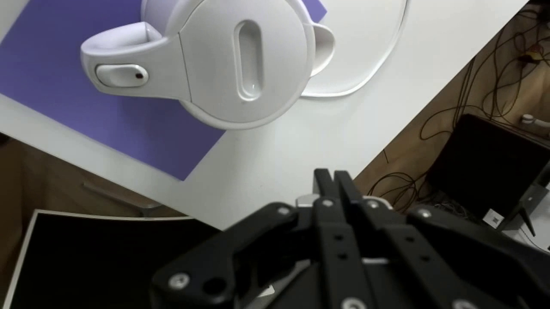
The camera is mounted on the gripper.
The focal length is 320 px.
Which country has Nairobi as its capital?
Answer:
Kenya
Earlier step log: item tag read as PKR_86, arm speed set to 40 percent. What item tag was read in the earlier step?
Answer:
PKR_86
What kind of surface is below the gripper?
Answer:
It is a white tabletop with a flat purple sheet on part of it.
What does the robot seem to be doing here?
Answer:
It seems to be reaching toward a kettle, perhaps to handle it.
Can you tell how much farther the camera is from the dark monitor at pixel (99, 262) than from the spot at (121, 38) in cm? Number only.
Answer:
74.1
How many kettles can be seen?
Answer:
There is one kettle.
